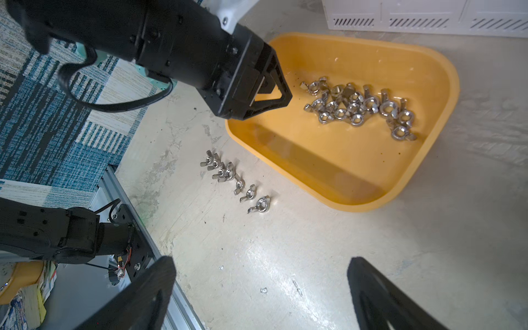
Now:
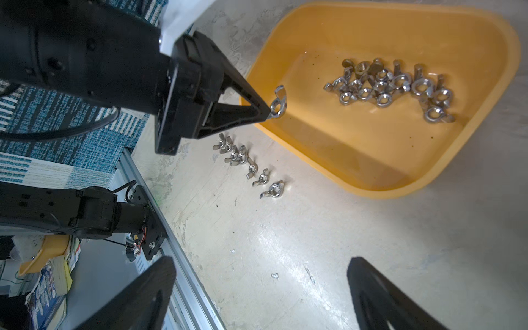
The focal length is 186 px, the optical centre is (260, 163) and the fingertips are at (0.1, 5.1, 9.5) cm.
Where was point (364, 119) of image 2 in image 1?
[341, 137]
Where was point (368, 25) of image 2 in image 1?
[340, 55]
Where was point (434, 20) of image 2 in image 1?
[393, 54]
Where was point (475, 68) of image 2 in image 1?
[429, 94]
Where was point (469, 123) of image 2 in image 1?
[426, 140]
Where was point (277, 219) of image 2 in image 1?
[264, 233]
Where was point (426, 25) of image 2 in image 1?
[387, 58]
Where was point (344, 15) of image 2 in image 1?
[319, 45]
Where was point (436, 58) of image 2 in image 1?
[398, 84]
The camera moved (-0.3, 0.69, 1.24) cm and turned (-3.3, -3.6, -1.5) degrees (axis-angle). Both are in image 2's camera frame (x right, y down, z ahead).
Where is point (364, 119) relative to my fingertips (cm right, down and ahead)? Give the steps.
In image 1: (341, 137)
Lens distortion: small
With the camera's turn undone = (341, 137) rotated by (3.3, 3.6, 1.5) degrees = (357, 127)
Parallax in y = 127 − 119 = 8 px, too small to triangulate
Estimated depth ≈ 23.5 cm
Right of the camera ≈ 13.1 cm
Down from the camera ≈ -5.1 cm
From the fingertips = (right, down, depth) − fingertips = (13.1, -5.1, 23.5) − (0.1, 5.1, 9.5) = (13.0, -10.2, 14.0) cm
Between the fingers? no
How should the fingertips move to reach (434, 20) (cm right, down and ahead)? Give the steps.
In image 1: (393, 54)
Lens distortion: small
With the camera's turn undone = (393, 54) rotated by (3.3, 3.6, 1.5) degrees = (420, 37)
Parallax in y = 37 − 20 = 17 px
Pixels from centre = 37 − 163 = -126 px
Depth = (focal length × move down − pixels from centre × move ahead) / parallax = (186 × 0.69 − (-126) × 1.24) / 17 = (128.34 − (-156.24)) / 17 = 284.58 / 17 = 16.7 cm
Right of the camera ≈ 15.7 cm
Down from the camera ≈ -12.0 cm
From the fingertips = (right, down, depth) − fingertips = (15.7, -12.0, 16.7) − (0.1, 5.1, 9.5) = (15.6, -17.1, 7.2) cm
Between the fingers? no
